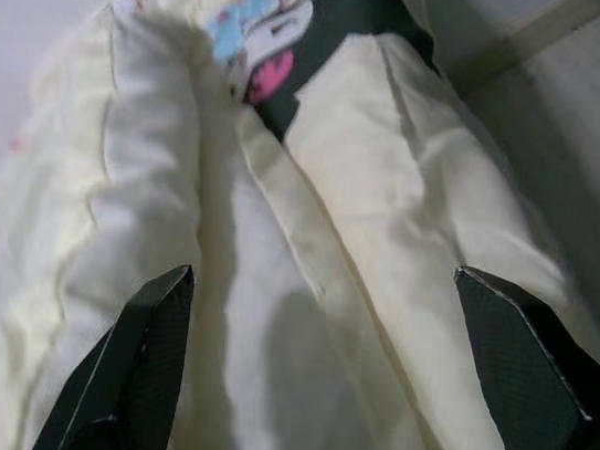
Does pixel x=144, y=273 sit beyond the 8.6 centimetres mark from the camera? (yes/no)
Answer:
yes
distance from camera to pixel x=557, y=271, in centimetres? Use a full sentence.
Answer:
The camera sees pixel x=557, y=271 at a depth of 12.3 centimetres.
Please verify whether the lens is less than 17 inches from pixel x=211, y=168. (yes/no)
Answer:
yes
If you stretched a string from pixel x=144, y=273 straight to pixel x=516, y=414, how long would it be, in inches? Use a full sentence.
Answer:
The distance from pixel x=144, y=273 to pixel x=516, y=414 is 4.6 inches.
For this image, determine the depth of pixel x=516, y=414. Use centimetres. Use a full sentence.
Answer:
In camera coordinates, pixel x=516, y=414 has a depth of 8.5 centimetres.
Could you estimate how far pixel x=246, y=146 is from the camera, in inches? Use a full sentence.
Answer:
Pixel x=246, y=146 appears at a camera distance of 9.1 inches.
